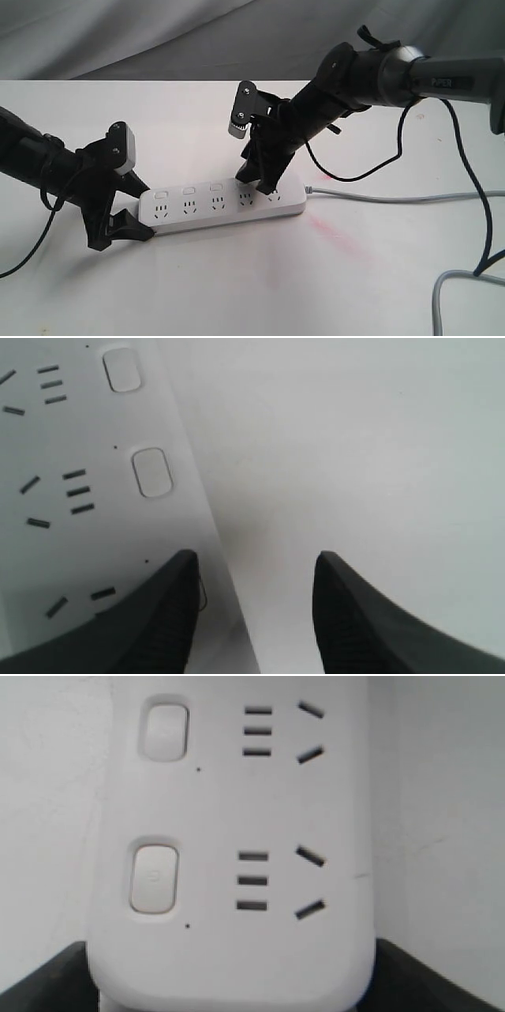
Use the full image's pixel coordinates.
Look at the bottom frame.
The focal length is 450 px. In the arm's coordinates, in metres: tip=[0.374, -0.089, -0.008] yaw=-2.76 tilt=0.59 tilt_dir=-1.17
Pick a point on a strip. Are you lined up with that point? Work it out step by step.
Strip: pixel (227, 947)
Going straight down, the gripper lands at: (231, 991)
Error right in the image ~ -0.001 m
Error up in the image ~ 0.010 m
Image right, in the arm's axes = (cos(yaw), sin(yaw)) = (cos(-2.76), sin(-2.76)) = (-0.928, -0.372)
Image up, in the arm's axes = (-sin(yaw), cos(yaw)) = (0.372, -0.928)
Move = error right * image right + error up * image up = -0.001 * (-0.928, -0.372) + 0.010 * (0.372, -0.928) = (0.005, -0.009) m
Target = tip + move = (0.374, -0.089) + (0.005, -0.009) = (0.379, -0.098) m
Distance to move = sqrt(0.005**2 + (-0.009)**2) = 0.010 m
Lined up (within 0.02 m)? 0.010 < 0.02, so yes
